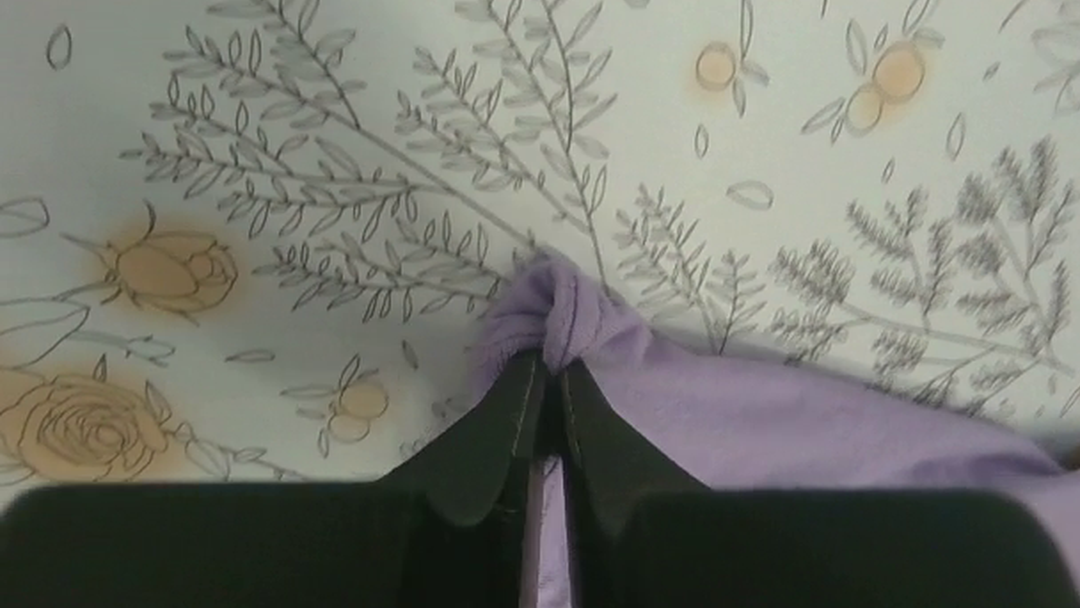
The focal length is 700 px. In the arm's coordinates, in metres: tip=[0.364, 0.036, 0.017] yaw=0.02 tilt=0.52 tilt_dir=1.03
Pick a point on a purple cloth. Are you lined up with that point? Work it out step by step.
Purple cloth: at (748, 425)
Spot straight below the gripper: (543, 357)
Error right in the image ~ 0.050 m
Error up in the image ~ -0.024 m
Image right, in the arm's axes = (cos(yaw), sin(yaw)) = (cos(0.02), sin(0.02)) = (1.000, 0.020)
Image up, in the arm's axes = (-sin(yaw), cos(yaw)) = (-0.020, 1.000)
Move = error right * image right + error up * image up = 0.050 * (1.000, 0.020) + (-0.024) * (-0.020, 1.000) = (0.050, -0.023) m
Target = tip + move = (0.364, 0.036) + (0.050, -0.023) = (0.414, 0.013) m
Length of the move = sqrt(0.050**2 + (-0.023)**2) = 0.055 m
Lined up (within 0.02 m)? 0.055 >= 0.02, so no
